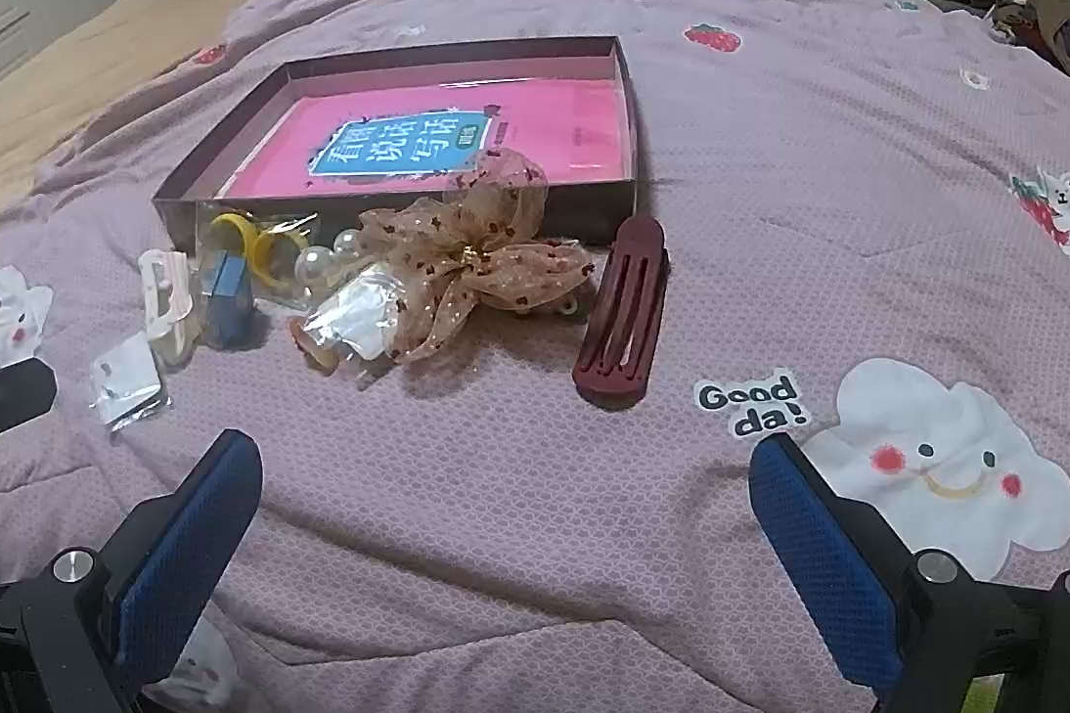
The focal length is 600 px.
Using depth, how far is the maroon hair clip at (611,369) from the lilac strawberry-print blanket at (492,589), in cm? Digits only.
Answer:
10.6
Tell me the width of the maroon hair clip in the real world. (Unit: cm) Digits only.
Answer:
3.2
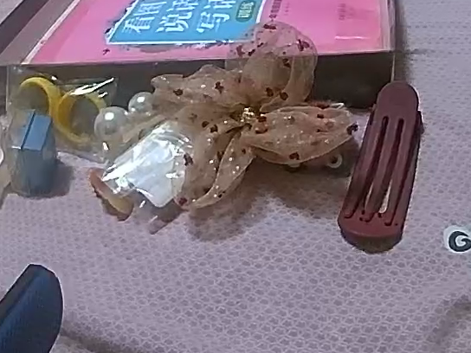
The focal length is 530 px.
Tell me the width of the maroon barrette in the real world. (Unit: cm) Digits only.
Answer:
3.1
